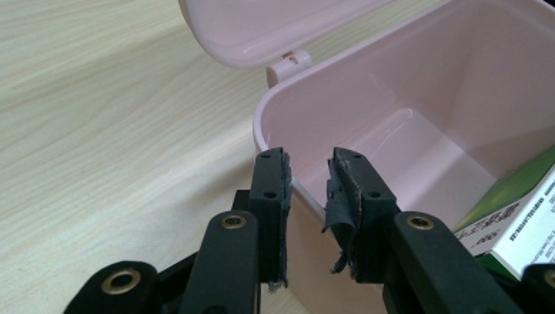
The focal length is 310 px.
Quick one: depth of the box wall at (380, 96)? It's 23.4 centimeters away.
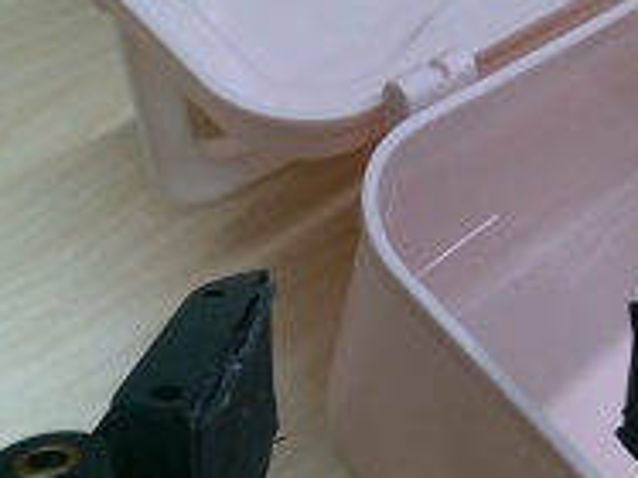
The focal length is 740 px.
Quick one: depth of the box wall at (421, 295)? It's 12.9 centimeters away.
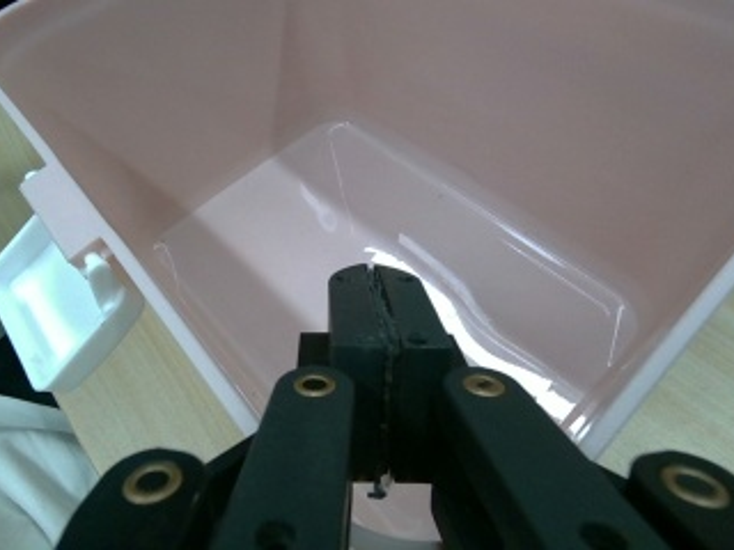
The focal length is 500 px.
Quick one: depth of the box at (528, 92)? It's 19.0 centimeters away.
